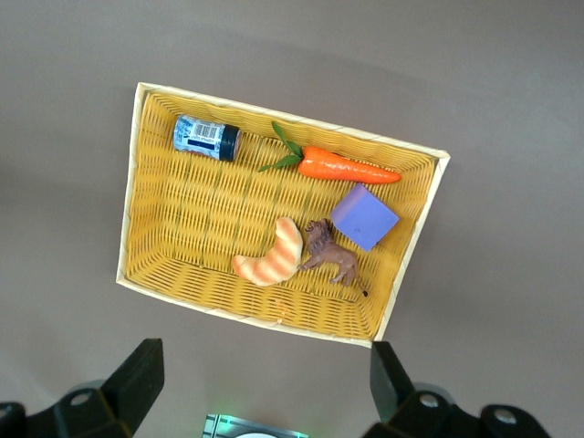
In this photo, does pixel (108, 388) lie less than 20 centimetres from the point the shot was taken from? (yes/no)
Yes
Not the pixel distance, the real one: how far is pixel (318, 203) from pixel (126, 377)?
41.3 centimetres
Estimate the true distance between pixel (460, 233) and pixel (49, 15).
63.7 centimetres
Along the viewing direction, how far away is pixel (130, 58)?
47.0 centimetres
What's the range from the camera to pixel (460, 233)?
52.0 centimetres
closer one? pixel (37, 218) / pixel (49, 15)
Pixel (49, 15)
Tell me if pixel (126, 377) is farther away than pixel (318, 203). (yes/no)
No
